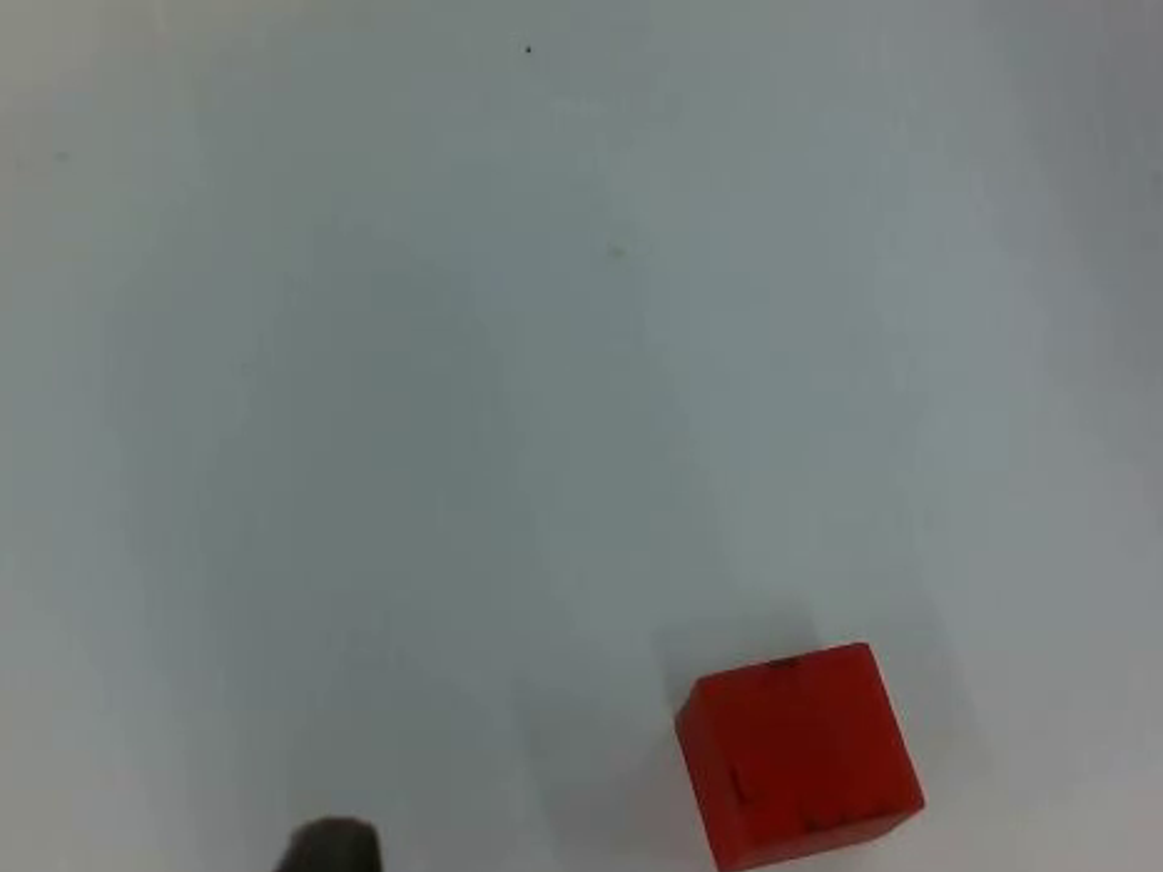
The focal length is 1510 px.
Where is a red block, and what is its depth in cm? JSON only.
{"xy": [800, 758], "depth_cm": 41.4}
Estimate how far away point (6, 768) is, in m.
0.465
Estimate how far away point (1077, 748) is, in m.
0.464
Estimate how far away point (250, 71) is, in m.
0.569
